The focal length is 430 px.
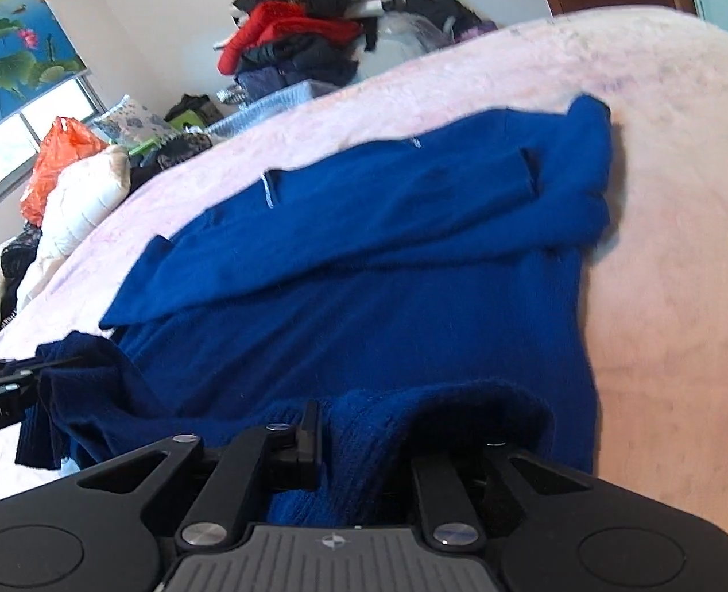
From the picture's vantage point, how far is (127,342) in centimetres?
33.1

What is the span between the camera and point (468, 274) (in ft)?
0.733

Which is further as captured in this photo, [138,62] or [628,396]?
[138,62]

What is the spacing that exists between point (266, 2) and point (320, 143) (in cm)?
155.2

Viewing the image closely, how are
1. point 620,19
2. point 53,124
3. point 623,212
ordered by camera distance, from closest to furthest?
1. point 623,212
2. point 620,19
3. point 53,124

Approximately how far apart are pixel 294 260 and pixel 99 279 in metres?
0.434

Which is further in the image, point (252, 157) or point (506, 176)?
point (252, 157)

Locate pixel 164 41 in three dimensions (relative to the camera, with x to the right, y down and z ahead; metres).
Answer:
(-1.375, -1.830, 2.404)

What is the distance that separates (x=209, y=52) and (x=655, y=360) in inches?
120.12

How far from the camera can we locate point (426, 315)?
215 mm

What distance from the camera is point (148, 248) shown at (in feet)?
1.443

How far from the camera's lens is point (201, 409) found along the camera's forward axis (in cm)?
23.1

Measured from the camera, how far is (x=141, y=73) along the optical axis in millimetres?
2548

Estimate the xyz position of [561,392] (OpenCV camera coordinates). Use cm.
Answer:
(7.6, 3.6, 14.9)

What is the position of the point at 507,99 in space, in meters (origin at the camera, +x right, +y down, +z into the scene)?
(0.151, -0.203, 0.393)

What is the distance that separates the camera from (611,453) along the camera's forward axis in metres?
0.123

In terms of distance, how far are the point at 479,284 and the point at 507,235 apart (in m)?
0.034

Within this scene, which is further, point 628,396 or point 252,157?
point 252,157

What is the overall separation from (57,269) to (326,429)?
3.550ft

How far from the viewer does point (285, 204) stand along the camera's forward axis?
390mm

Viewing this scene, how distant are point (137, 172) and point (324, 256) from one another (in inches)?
37.63

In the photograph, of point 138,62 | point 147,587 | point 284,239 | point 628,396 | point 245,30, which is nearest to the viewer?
point 147,587

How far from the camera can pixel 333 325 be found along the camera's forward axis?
241mm
